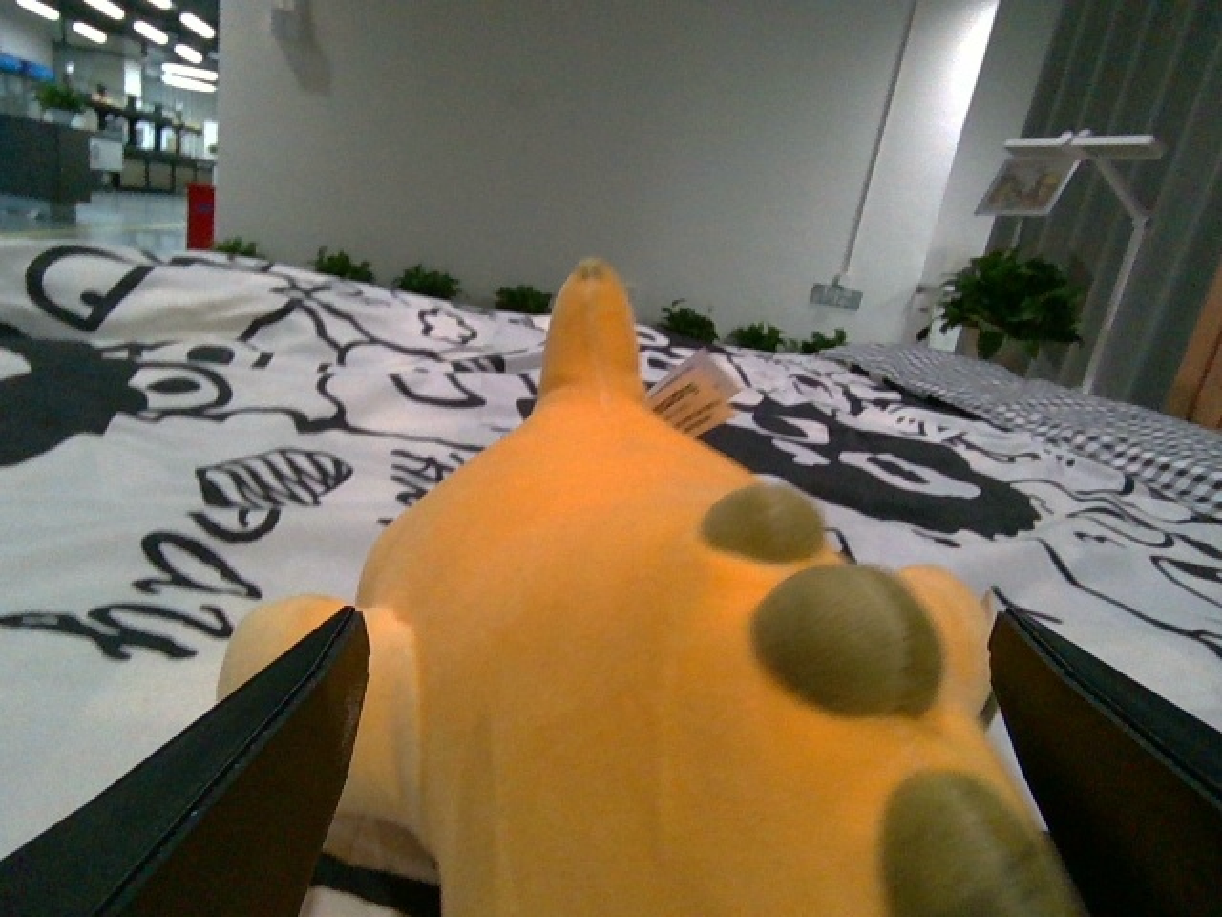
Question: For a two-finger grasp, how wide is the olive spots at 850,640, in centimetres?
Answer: 2.0 centimetres or so.

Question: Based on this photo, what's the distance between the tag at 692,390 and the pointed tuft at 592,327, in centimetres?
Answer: They're about 4.3 centimetres apart.

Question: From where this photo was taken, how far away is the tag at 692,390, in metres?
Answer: It's roughly 0.258 metres from the lens.

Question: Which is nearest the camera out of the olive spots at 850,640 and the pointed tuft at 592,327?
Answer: The olive spots, by the look of it.

